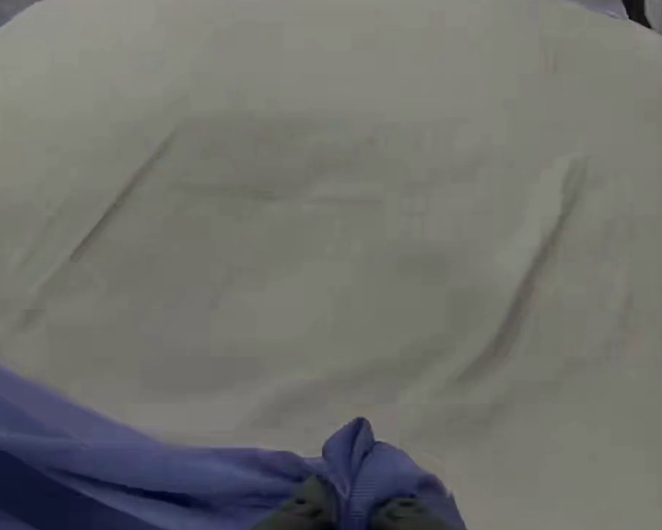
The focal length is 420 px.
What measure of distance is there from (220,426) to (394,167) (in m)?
0.270

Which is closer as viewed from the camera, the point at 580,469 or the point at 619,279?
the point at 580,469

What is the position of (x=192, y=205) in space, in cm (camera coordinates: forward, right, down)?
(36.2, -12.4, -5.5)

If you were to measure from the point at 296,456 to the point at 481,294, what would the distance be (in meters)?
0.177

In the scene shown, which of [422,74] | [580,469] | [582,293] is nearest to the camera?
[580,469]

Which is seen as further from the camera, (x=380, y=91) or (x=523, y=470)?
(x=380, y=91)

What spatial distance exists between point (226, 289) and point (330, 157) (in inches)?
6.55

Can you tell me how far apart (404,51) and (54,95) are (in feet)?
1.739

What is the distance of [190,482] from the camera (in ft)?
0.727

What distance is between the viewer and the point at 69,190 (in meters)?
0.391

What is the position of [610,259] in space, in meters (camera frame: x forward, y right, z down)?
(0.319, 0.248, -0.011)

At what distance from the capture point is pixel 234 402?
0.258 metres

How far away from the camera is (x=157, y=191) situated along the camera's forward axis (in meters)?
0.377

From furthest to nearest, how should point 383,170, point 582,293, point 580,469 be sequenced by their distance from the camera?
1. point 383,170
2. point 582,293
3. point 580,469

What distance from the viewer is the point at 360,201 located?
14.09 inches

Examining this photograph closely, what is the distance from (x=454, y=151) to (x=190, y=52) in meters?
0.422

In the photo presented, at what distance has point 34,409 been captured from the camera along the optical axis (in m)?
0.249

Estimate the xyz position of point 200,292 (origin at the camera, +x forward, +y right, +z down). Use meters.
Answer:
(0.309, -0.099, 0.019)

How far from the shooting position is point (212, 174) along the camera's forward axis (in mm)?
386

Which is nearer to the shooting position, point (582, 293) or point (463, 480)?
point (463, 480)

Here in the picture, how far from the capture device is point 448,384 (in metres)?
0.261

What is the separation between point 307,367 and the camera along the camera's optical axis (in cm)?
27.1

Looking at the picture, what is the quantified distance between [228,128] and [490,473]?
401 millimetres
